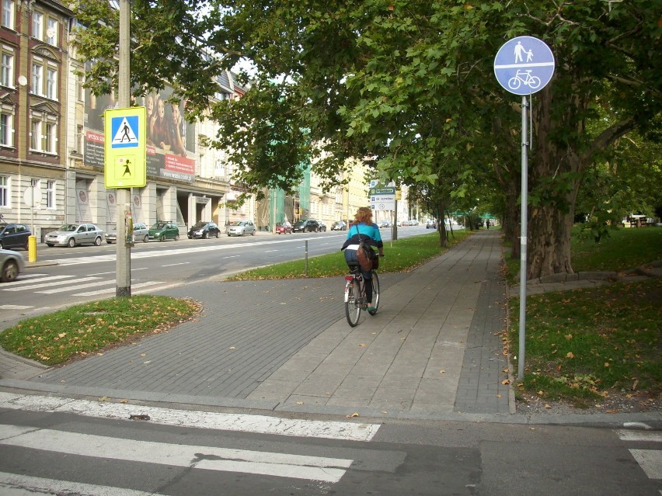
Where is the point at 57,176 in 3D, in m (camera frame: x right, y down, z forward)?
(-18.85, -4.93, 40.56)

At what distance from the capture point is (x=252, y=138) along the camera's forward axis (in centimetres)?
1623

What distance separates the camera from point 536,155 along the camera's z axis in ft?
40.7

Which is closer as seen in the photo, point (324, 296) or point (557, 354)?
point (557, 354)

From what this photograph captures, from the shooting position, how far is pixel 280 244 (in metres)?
39.7

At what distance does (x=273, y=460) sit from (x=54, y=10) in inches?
1694

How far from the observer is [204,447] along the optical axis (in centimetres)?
460

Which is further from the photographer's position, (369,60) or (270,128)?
(270,128)

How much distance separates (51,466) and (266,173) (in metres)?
12.7

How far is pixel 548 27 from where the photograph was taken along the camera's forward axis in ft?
26.5

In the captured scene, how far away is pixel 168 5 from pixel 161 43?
946 millimetres

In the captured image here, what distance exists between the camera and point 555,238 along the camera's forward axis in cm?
1242

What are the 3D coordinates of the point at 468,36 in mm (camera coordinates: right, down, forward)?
(1792, -2762, 7680)

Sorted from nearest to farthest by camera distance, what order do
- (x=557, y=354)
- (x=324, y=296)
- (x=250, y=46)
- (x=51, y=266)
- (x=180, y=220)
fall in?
(x=557, y=354) < (x=324, y=296) < (x=250, y=46) < (x=51, y=266) < (x=180, y=220)

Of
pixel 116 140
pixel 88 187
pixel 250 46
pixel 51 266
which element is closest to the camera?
pixel 116 140

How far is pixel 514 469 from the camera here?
4.12 metres

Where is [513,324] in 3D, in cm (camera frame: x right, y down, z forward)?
(268, 113, 861)

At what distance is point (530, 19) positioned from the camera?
797 centimetres

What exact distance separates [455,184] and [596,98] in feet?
17.6

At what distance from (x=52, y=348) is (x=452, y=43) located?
6.56 m

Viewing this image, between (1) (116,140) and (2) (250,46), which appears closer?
(1) (116,140)

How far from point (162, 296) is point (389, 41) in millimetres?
6778

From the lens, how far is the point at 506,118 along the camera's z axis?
9547 millimetres
